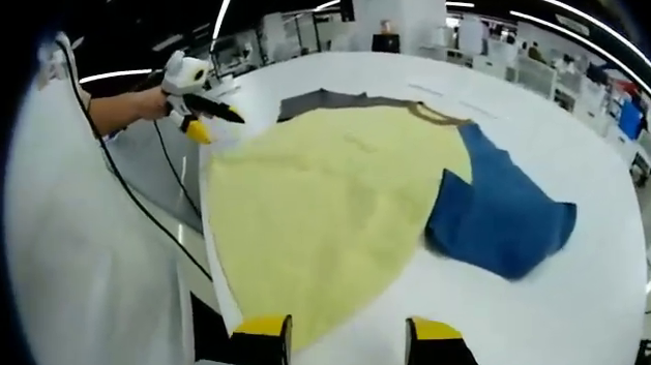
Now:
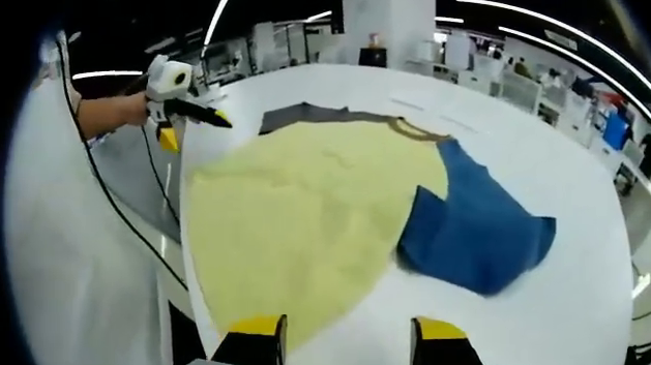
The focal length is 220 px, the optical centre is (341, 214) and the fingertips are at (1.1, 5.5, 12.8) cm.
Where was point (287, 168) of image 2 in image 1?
[308, 154]
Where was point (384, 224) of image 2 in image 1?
[411, 208]
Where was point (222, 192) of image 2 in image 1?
[243, 180]
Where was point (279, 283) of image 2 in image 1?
[307, 267]
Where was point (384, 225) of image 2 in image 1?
[411, 209]
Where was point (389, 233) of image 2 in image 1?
[416, 217]
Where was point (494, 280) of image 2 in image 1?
[519, 265]
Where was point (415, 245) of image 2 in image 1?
[443, 229]
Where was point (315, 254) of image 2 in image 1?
[341, 238]
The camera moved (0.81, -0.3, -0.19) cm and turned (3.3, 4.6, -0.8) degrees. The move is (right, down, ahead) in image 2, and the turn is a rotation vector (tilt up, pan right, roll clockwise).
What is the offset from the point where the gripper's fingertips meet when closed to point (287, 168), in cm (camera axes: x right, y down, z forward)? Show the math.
Match in image 1: (308, 154)
Lens distortion: small
Without the rotation = (308, 154) rotated by (-3.3, -4.6, 0.8) degrees = (291, 166)
Parallax in x = 291 − 287 = 4 px, too small to triangulate
Depth by eye ≈ 30.3 cm
Right of the camera ≈ -7.7 cm
Down from the camera ≈ -6.7 cm
From the fingertips = (right, down, depth) − fingertips = (-7.7, -6.7, 30.3) − (1.1, 5.5, 12.8) = (-8.8, -12.2, 17.5) cm
Is that point where the fingertips would close? no
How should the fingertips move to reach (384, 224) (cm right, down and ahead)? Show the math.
Match in image 1: (411, 208)
Lens distortion: small
Without the rotation = (411, 208) rotated by (-3.3, -4.6, 0.8) degrees = (392, 222)
Parallax in x = 392 − 384 = 8 px, too small to triangulate
Depth by eye ≈ 20.4 cm
Right of the camera = (x − centre x) × depth ÷ focal length = (384 − 341) × 20.4 ÷ 220 = 4.0 cm
Down from the camera = (y − centre y) × depth ÷ focal length = (224 − 214) × 20.4 ÷ 220 = 0.9 cm
From the fingertips = (right, down, depth) − fingertips = (4.0, 0.9, 20.4) − (1.1, 5.5, 12.8) = (2.9, -4.6, 7.6) cm
Is that point where the fingertips would close? no
